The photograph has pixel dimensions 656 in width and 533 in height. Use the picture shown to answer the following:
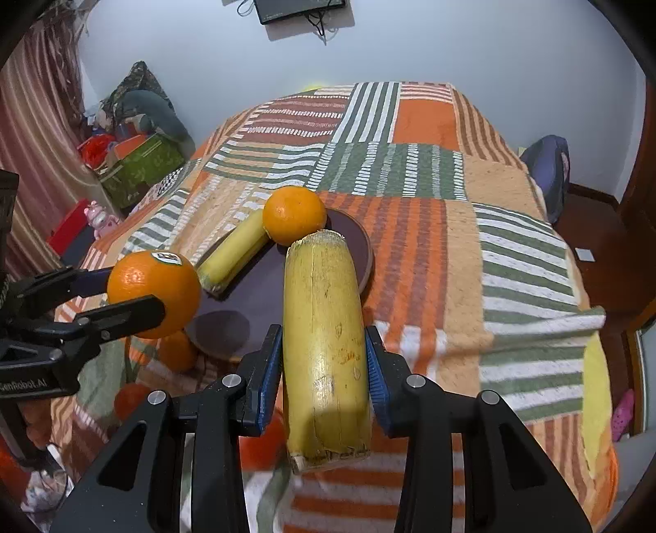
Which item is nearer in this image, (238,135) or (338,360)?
(338,360)

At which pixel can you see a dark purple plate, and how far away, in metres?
(262, 304), 0.224 metres

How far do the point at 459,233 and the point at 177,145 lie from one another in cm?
172.0

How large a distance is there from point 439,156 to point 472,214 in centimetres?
13.5

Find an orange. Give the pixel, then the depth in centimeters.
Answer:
(293, 215), 23.2 centimeters

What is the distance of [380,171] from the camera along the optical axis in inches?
12.86

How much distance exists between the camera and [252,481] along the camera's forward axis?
119mm

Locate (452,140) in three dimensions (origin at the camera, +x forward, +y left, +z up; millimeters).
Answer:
(337, -216, 217)

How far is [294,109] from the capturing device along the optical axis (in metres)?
0.45

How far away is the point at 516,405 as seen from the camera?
121mm

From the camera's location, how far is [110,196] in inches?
46.90

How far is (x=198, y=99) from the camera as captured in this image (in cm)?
110.3

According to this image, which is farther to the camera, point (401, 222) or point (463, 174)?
point (463, 174)

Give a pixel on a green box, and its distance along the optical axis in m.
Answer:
[139,167], 1.097 m

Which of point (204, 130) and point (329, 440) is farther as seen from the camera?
point (204, 130)

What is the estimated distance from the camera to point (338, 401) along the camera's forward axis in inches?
3.18

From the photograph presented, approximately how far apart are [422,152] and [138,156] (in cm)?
149.6

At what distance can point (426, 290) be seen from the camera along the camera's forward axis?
0.641 ft

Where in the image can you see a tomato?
[130, 399]

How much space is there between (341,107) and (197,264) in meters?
0.41

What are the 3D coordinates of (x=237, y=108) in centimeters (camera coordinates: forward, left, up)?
(115.1, 46.8, 91.1)
